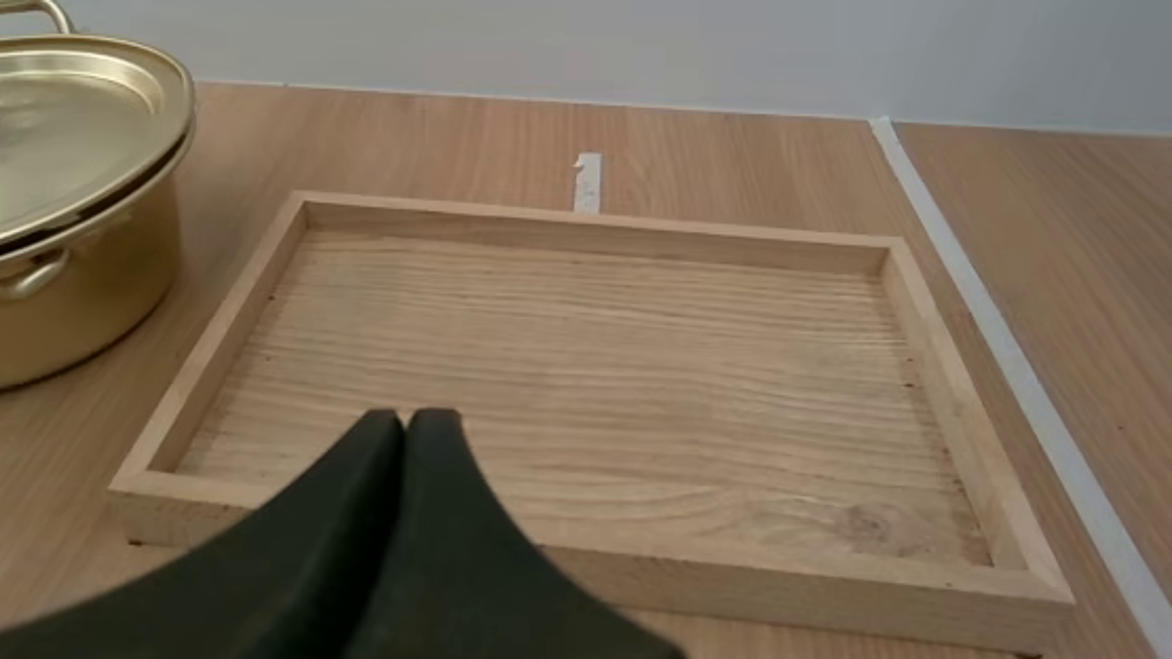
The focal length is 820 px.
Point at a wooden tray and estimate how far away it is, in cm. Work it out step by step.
Position in the image: (729, 417)
Endpoints: (191, 357), (1003, 450)
Apparent size = sqrt((1003 - 191)**2 + (450 - 357)**2) = 817 px
Physical size ~ 25.9 cm
Depth = focal length * physical size / apparent size = 820 * 25.9 / 817 = 26.0 cm
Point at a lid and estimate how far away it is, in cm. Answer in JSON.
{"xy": [58, 121], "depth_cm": 30.6}
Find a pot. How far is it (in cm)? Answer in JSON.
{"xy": [1, 237], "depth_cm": 24.5}
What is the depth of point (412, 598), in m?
0.064
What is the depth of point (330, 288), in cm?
33.0
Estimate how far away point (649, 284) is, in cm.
33.3
